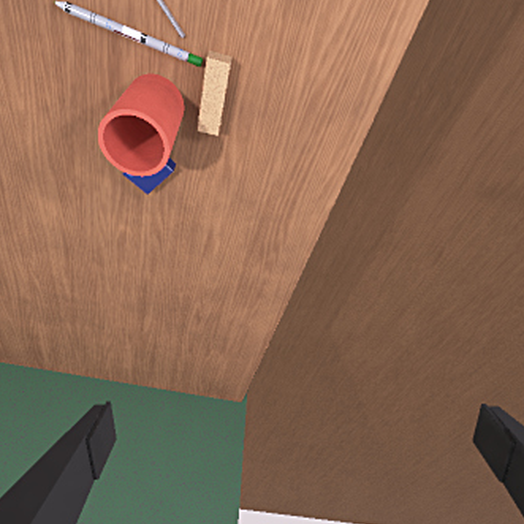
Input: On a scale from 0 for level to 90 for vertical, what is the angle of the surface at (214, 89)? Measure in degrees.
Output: 0 degrees
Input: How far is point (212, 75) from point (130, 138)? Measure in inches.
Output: 4.2 inches
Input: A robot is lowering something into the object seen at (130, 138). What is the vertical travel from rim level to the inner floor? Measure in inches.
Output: 3.4 inches
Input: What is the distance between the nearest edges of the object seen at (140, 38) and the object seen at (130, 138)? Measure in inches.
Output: 1.0 inches
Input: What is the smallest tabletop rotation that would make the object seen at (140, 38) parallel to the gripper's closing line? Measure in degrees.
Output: 21 degrees
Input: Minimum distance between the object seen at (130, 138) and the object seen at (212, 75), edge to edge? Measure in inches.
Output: 0.7 inches
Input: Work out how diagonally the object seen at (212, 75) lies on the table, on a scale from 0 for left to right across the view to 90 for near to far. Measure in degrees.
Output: 76 degrees
